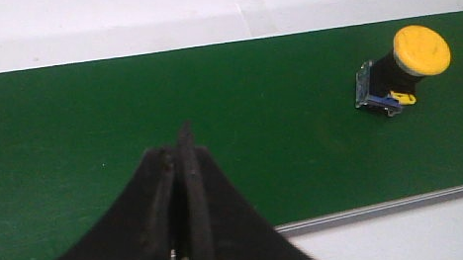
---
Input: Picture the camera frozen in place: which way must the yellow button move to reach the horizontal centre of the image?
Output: Left
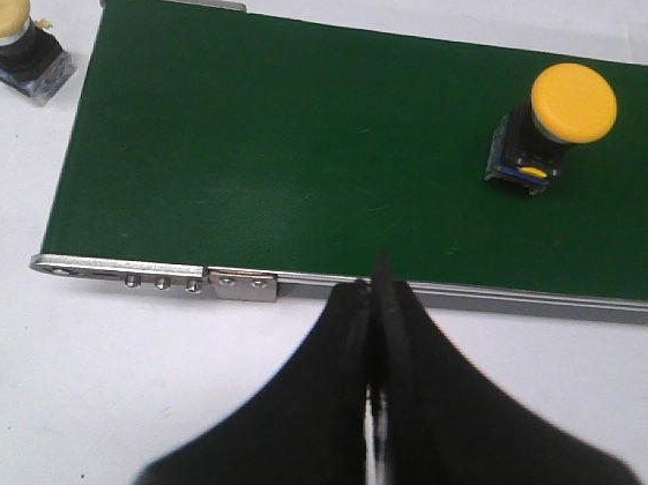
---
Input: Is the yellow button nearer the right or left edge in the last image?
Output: Right
